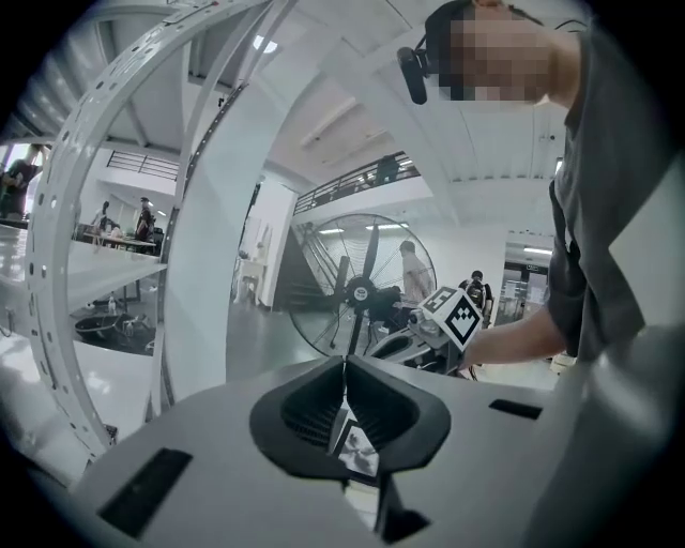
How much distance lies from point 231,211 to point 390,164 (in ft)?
13.236

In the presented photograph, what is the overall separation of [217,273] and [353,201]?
3.606 m

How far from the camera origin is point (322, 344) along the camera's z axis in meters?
0.867

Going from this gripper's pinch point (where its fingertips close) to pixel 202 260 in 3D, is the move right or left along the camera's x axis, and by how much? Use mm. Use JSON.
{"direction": "left", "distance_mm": 462}

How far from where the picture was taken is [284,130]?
4.093 m

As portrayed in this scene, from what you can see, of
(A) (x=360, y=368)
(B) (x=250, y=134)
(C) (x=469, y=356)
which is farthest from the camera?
(B) (x=250, y=134)

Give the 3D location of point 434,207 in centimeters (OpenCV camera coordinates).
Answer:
(190.9, -139.4, 297.8)

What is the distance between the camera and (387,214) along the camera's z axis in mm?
3734

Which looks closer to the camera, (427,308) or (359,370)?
(359,370)

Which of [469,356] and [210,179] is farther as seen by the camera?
[210,179]

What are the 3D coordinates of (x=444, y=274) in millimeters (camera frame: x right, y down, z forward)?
(2096, 19, 2999)

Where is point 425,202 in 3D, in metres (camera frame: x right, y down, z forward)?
(1.503, -1.289, 2.611)

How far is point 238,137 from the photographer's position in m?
0.419

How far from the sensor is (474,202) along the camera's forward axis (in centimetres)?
219.9

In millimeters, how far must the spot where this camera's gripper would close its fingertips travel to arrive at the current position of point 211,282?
567

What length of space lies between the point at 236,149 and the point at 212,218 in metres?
0.268

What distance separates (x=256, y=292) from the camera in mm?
2759

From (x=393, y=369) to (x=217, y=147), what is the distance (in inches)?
28.79

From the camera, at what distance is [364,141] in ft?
13.189

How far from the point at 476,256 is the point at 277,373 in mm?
3725

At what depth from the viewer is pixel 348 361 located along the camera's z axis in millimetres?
98

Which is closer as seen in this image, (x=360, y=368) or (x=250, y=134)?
(x=360, y=368)

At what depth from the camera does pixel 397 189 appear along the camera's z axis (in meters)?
2.846

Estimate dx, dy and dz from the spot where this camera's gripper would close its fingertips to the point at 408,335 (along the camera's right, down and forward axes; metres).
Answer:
(0.101, 0.050, 0.139)

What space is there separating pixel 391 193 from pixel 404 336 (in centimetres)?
330.9

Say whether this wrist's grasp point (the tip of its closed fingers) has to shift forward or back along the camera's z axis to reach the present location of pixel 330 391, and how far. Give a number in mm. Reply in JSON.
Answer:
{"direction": "back", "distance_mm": 26}

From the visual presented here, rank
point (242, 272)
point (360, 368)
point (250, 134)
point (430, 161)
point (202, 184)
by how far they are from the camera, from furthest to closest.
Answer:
point (242, 272) > point (430, 161) > point (250, 134) > point (202, 184) > point (360, 368)
